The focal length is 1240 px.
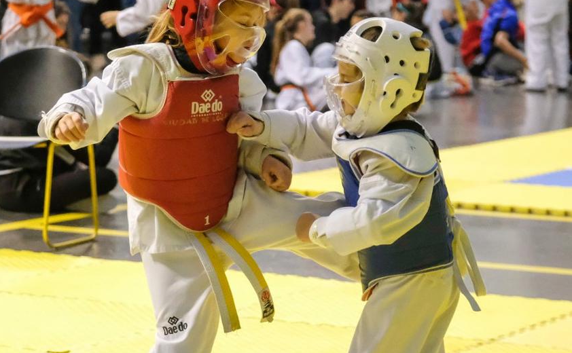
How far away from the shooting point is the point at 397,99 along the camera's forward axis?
11.3 ft

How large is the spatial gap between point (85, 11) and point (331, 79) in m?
13.5

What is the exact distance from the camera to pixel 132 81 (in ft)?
12.1

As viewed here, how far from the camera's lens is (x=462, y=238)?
3783 mm

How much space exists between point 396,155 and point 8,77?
4966 millimetres

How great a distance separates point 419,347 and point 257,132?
2.77 feet

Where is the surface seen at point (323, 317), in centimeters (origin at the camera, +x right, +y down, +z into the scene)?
(17, 66, 585)

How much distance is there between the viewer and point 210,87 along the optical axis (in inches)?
150

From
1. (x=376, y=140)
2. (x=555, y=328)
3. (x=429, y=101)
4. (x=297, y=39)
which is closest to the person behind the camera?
(x=376, y=140)

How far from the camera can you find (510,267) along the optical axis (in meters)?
6.93

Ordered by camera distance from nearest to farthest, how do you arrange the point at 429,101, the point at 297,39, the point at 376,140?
the point at 376,140 < the point at 297,39 < the point at 429,101

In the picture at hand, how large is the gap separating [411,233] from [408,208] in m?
0.13

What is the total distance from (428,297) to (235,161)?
816mm

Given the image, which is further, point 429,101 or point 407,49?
point 429,101

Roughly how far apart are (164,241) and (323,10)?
458 inches

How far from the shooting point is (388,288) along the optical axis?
3522 mm

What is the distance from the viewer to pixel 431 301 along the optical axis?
355 centimetres

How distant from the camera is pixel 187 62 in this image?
3.79 meters

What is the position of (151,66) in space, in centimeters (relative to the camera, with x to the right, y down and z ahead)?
(-41, -33, 374)

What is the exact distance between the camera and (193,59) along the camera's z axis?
3770 millimetres

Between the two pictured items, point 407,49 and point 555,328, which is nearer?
point 407,49

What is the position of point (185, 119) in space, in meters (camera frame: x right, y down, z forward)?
(-0.30, -0.17, 3.76)

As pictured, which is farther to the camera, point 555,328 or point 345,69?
point 555,328
